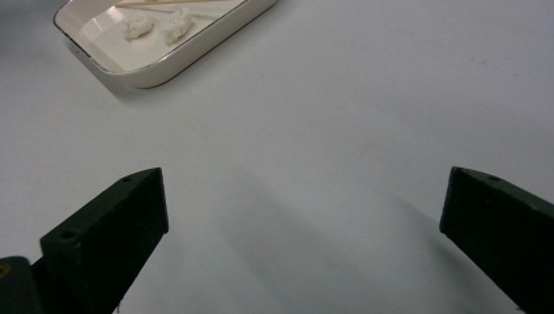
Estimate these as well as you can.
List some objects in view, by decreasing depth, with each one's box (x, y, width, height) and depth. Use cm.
white enamel tray: [54, 0, 223, 88]; 24.0 cm
white cotton ball: [123, 14, 31, 25]; 22.2 cm
white cotton ball: [163, 8, 29, 36]; 19.8 cm

